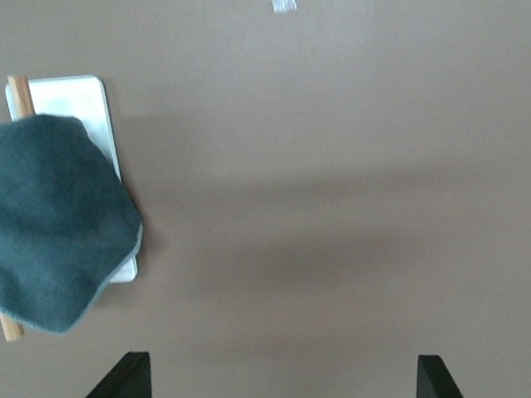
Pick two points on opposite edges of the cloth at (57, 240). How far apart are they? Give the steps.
Real size ≈ 20.0 cm
Edges: (21, 120), (81, 317)
Size in the image = √((81 - 21)² + (317 - 120)²) = 206 px
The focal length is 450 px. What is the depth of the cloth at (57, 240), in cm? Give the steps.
Distance = focal length × real size / size in the image = 450 × 20.0 / 206 = 43.7 cm
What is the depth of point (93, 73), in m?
0.491
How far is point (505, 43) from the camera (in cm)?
48.2
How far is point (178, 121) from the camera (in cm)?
50.3
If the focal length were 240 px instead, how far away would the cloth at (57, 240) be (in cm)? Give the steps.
Distance = focal length × real size / size in the image = 240 × 20.0 / 206 = 23.3 cm
